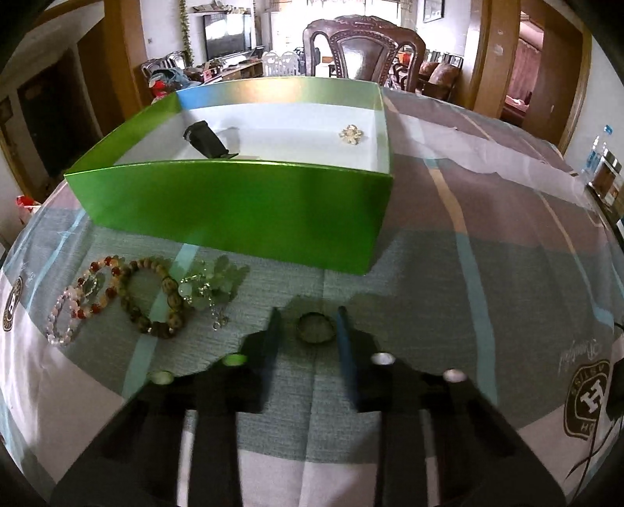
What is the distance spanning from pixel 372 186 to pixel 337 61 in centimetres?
88.6

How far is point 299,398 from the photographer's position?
0.103 metres

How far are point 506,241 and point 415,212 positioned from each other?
0.097 metres

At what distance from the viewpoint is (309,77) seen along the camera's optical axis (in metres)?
0.219

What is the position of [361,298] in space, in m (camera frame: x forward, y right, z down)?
(0.136, 0.031, 0.026)

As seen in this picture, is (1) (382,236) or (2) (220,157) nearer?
(1) (382,236)

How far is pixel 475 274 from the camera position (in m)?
0.144

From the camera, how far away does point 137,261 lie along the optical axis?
0.490 feet

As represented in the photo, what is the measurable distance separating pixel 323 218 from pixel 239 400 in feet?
0.281

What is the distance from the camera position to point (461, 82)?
1.421 m

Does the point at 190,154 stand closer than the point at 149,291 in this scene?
No

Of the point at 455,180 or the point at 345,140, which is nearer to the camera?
the point at 455,180

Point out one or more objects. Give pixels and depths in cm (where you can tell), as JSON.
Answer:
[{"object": "green open box", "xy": [234, 203], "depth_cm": 11.7}, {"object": "small dark ring", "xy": [315, 328]}, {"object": "pale green jade ornament", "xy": [211, 285], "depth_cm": 14.1}, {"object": "small pale brooch", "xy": [351, 135], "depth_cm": 24.3}]

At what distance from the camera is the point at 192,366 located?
111mm

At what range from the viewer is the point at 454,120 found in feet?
1.138

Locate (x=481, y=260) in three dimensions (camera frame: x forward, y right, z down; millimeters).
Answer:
(151, 135, 5)

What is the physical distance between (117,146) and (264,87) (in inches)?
7.31

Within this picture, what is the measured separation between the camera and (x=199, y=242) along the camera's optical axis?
156 mm
